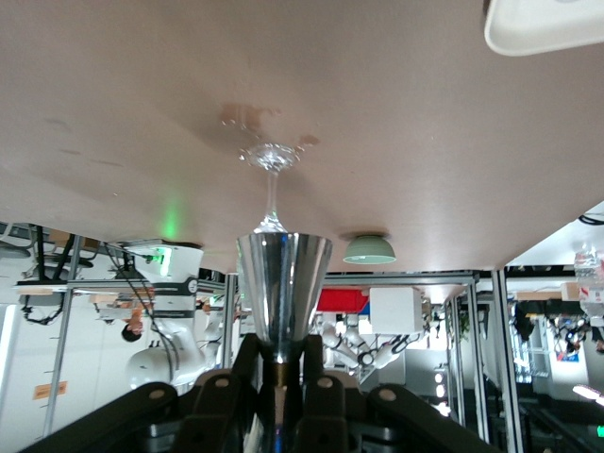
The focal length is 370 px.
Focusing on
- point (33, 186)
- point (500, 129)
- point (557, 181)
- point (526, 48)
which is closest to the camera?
point (526, 48)

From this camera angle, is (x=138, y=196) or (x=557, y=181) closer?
(x=557, y=181)

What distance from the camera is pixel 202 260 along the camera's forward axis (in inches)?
53.72

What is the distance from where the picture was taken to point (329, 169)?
51.5 cm

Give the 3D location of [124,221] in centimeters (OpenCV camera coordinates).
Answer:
(-40.1, -2.0, 80.8)

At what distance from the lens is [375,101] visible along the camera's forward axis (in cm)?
35.2

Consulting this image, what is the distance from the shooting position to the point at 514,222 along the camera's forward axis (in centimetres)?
78.0

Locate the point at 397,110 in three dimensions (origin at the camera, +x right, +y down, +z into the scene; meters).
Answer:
(0.093, -0.120, 0.367)

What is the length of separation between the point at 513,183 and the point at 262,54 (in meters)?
0.447

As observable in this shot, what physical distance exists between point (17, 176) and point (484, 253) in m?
1.171

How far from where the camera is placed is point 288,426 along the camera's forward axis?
13.1cm

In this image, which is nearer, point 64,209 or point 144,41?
point 144,41

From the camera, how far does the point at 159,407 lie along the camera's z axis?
105 mm

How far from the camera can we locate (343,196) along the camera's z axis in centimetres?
63.1

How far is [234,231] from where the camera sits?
0.901 metres

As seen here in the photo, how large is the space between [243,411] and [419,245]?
38.48 inches

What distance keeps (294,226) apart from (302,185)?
267mm
